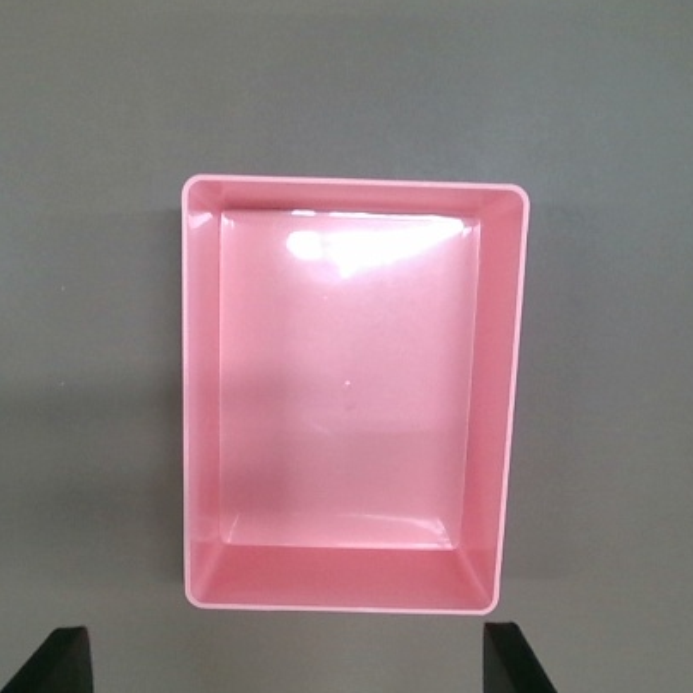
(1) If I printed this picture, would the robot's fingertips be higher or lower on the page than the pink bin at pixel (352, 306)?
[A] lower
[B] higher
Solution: A
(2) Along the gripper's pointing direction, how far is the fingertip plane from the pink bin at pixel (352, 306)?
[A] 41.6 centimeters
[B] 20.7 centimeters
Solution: A
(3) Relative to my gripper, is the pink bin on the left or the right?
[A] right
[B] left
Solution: A
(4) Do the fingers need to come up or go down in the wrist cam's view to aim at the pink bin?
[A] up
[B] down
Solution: A
